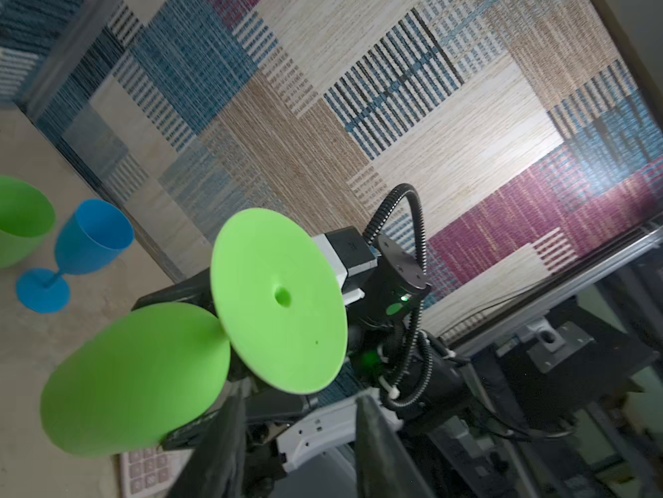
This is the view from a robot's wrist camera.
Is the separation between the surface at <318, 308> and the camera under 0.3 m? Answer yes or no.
yes

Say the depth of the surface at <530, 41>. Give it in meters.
0.605 m.

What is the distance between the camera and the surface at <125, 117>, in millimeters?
Roughly 683 mm from the viewpoint.

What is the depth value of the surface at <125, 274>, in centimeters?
Close to 63.8 cm.

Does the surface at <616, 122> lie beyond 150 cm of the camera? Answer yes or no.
no

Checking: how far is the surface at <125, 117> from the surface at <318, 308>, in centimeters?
Just about 75.7 cm.

